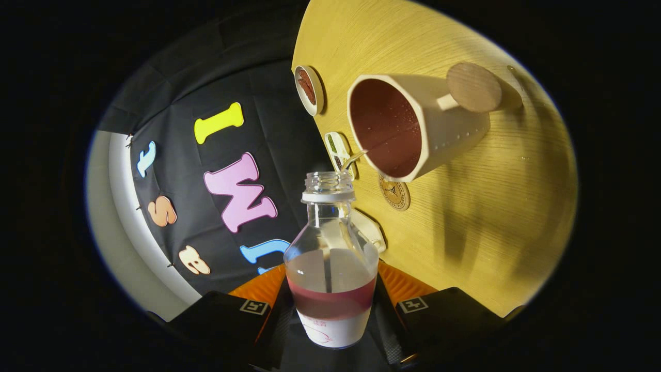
> How far back from the lens is pixel (235, 303)? Roughly is fine. Don't use digits.
six centimetres
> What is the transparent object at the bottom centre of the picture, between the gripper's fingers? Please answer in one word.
Bottle
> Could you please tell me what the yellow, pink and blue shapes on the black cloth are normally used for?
Spelling or decoration
> Measured from the camera, is the point near (395, 192) farther than pixel (246, 144)? Answer yes or no.
no
> Give an estimate of the distance between the point near (395, 192) and pixel (227, 142). Roughly is fine. Don't use digits.
seventy-five centimetres
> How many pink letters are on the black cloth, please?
There is one pink letter.
> is the camera less than 10 centimetres away from pixel (474, 224)
Answer yes or no.
no
